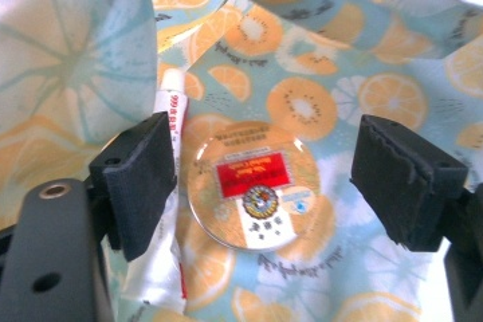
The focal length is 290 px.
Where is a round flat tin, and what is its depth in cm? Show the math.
Location: (252, 193)
Endpoints: (188, 186), (318, 186)
Apparent span = 318 - 188 = 130 px
Real span ≈ 6.8 cm
Distance = focal length × real span / apparent span = 290 × 6.8 / 130 = 15.2 cm
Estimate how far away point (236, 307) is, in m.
0.15
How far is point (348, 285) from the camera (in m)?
0.16
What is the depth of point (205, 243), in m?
0.16
